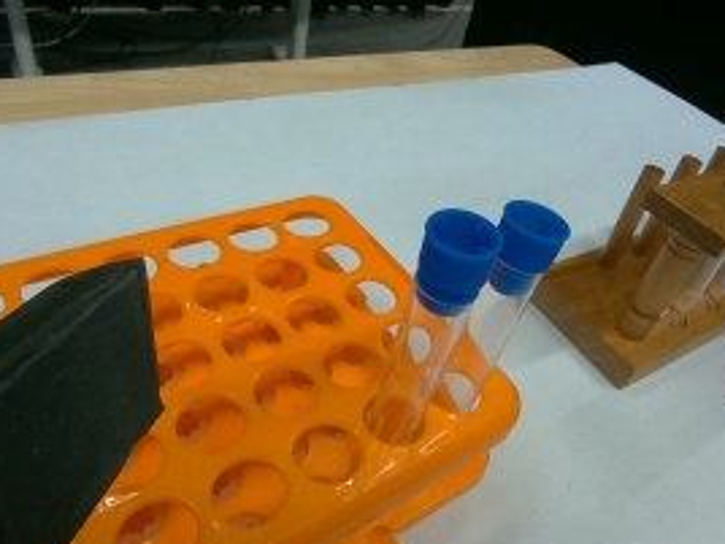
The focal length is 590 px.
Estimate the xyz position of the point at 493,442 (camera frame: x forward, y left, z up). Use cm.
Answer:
(17.6, -4.0, -5.1)

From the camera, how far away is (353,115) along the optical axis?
406 mm

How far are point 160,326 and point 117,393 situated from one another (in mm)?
114

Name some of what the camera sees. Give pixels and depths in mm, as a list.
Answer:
- orange rack (261, 328): 190 mm

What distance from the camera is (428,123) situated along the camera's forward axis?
416 millimetres

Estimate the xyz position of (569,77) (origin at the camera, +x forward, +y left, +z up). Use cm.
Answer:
(53.7, -19.4, 18.2)

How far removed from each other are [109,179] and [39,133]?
0.059 meters

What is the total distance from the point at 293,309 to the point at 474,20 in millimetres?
1525

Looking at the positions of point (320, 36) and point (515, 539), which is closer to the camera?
point (515, 539)

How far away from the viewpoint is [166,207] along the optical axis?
29.9 cm

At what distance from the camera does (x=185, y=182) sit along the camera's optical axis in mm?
316

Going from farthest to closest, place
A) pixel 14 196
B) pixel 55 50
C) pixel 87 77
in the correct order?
pixel 55 50
pixel 87 77
pixel 14 196

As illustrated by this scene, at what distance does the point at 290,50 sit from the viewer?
1.826 m

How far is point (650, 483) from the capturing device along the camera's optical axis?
222 millimetres

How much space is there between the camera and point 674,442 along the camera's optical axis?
9.39 inches

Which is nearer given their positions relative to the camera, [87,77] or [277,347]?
[277,347]

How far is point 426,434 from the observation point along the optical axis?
0.544ft

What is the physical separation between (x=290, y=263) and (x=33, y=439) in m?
0.152
